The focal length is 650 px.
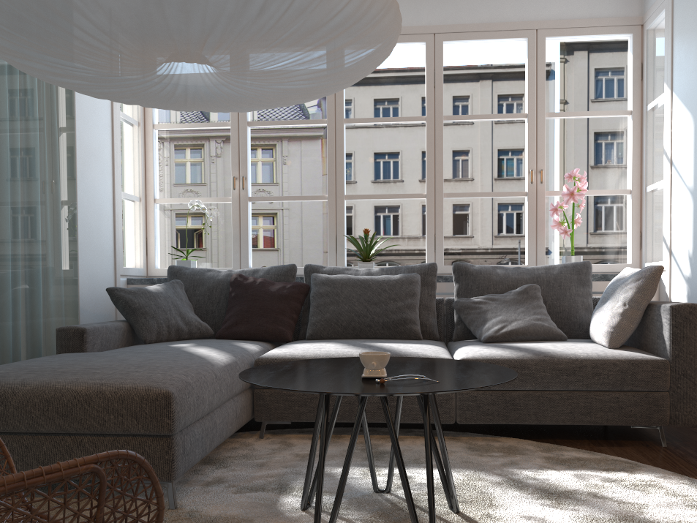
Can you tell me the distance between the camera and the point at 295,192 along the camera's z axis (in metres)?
61.6

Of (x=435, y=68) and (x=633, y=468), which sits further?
(x=435, y=68)

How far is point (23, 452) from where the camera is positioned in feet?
6.98

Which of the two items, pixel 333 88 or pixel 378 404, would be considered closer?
pixel 333 88

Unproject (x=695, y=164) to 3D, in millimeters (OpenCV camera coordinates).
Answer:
(1896, -530, 3557)

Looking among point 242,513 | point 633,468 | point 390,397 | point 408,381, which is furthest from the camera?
point 390,397

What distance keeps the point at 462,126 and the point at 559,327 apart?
5639 cm

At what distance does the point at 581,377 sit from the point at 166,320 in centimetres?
220

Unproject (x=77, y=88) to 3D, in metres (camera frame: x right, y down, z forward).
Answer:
(-0.99, -0.63, 2.44)

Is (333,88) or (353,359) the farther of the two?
(333,88)

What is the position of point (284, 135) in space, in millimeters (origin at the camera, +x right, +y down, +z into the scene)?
(-6021, -11731, 61764)

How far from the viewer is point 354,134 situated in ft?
201

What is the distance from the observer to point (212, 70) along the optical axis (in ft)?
7.69

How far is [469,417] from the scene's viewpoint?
2932mm

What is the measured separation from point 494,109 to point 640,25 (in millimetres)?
54857

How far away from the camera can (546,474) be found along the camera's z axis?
241cm

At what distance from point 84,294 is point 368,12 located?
8.54ft

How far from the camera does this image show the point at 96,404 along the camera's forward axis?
2.09 metres

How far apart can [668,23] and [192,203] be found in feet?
10.5

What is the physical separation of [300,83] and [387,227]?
58027mm

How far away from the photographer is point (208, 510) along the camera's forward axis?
2.05m

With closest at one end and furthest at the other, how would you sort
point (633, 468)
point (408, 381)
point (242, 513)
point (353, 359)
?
point (408, 381)
point (242, 513)
point (353, 359)
point (633, 468)

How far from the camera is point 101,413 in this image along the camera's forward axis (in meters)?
2.09
